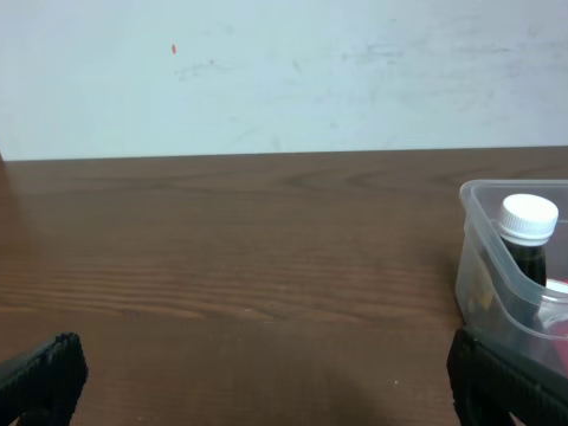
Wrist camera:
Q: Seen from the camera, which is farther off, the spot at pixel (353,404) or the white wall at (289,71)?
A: the white wall at (289,71)
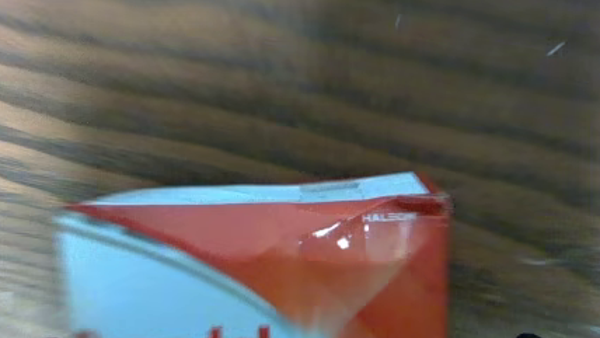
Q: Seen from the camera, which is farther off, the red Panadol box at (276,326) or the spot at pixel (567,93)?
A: the spot at pixel (567,93)
